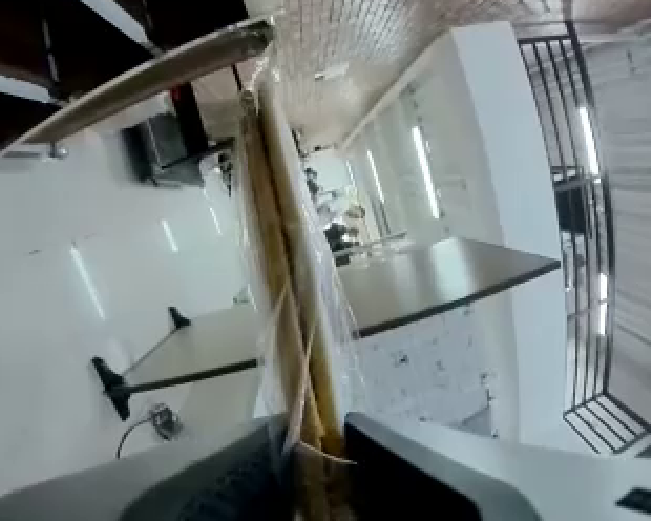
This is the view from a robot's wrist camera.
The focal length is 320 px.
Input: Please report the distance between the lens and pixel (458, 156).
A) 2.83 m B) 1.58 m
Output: A
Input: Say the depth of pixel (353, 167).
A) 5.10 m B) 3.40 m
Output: A
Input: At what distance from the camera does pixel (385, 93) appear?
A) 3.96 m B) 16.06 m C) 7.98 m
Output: A
